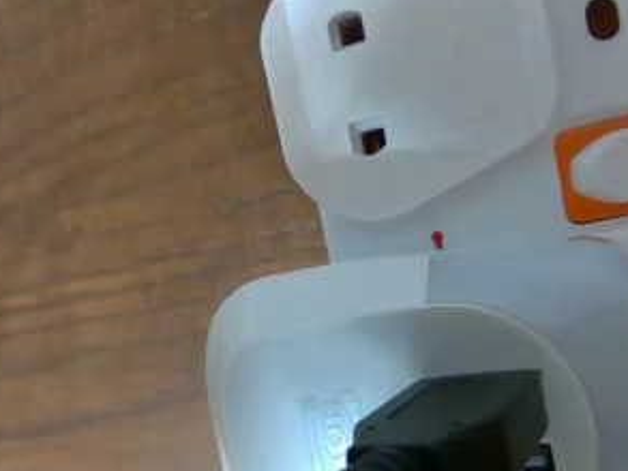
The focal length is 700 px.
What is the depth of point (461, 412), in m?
0.072
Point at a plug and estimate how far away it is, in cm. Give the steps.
Location: (408, 50)
Edges: (271, 89), (549, 37)
Size in the image = √((549 - 271)² + (89 - 37)²) = 283 px
Actual size ≈ 4.8 cm
Depth = focal length · actual size / size in the image = 700 · 4.8 / 283 = 11.9 cm
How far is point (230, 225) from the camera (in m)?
0.170
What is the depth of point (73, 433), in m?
0.198
